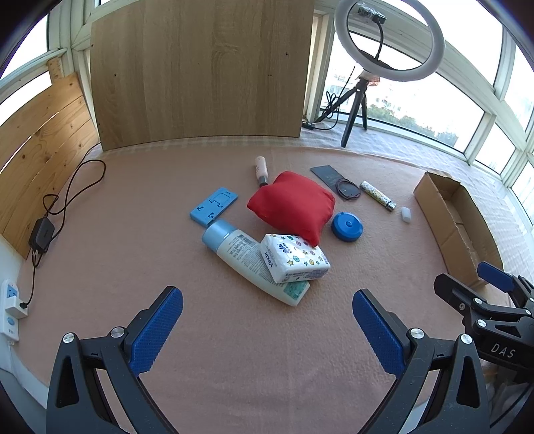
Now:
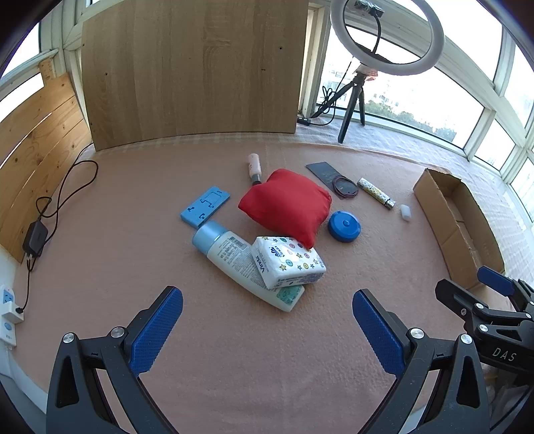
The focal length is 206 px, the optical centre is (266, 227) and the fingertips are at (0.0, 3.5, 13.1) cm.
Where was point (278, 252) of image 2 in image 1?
[286, 249]
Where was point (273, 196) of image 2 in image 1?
[280, 197]
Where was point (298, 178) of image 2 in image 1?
[304, 180]
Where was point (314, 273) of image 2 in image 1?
[319, 269]
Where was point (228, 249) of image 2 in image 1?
[237, 246]
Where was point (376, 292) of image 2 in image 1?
[378, 290]
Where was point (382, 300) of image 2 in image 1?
[383, 298]
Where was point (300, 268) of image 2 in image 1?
[306, 264]
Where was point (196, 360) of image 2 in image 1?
[205, 353]
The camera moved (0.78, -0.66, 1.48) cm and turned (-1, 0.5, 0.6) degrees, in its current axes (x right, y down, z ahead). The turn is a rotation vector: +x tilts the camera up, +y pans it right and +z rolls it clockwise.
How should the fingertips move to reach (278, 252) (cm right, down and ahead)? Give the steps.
Same point in image 1: (286, 249)
Lens distortion: small
Corrected for the turn = (286, 249) rotated by (1, -0.5, -0.6) degrees = (284, 245)
Disparity in y = 245 - 252 = -7 px, too small to triangulate
Depth by eye ~ 22.2 cm
Right of the camera = (x - centre x) * depth / focal length = (278 - 266) * 22.2 / 206 = 1.3 cm
Down from the camera = (y - centre y) * depth / focal length = (252 - 227) * 22.2 / 206 = 2.7 cm
From the fingertips = (right, down, depth) - fingertips = (1.3, 2.7, 22.2) - (0.0, 3.5, 13.1) = (1.3, -0.8, 9.1) cm
If I closed now, would that point be between the fingertips? no
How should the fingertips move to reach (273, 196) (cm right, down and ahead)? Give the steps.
Same point in image 1: (280, 197)
Lens distortion: small
Corrected for the turn = (280, 197) rotated by (1, -0.5, -0.6) degrees = (278, 193)
Disparity in x = 278 - 273 = 5 px, too small to triangulate
Depth by eye ~ 26.6 cm
Right of the camera = (x - centre x) * depth / focal length = (273 - 266) * 26.6 / 206 = 0.9 cm
Down from the camera = (y - centre y) * depth / focal length = (196 - 227) * 26.6 / 206 = -4.0 cm
From the fingertips = (right, down, depth) - fingertips = (0.9, -4.0, 26.6) - (0.0, 3.5, 13.1) = (0.9, -7.5, 13.5) cm
If I closed now, would that point be between the fingertips? no
